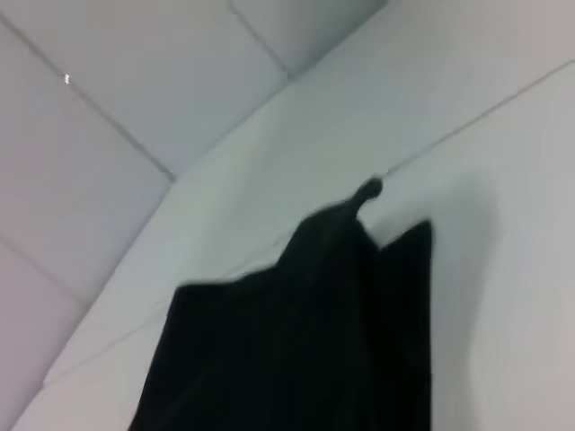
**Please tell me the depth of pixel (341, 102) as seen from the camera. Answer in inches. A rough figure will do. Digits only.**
29

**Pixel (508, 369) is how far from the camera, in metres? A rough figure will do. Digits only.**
0.24

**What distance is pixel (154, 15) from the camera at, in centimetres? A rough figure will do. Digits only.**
106

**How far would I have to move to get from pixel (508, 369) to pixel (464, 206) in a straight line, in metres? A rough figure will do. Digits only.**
0.14

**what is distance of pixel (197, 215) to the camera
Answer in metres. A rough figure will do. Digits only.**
0.92

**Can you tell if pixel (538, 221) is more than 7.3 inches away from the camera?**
Yes

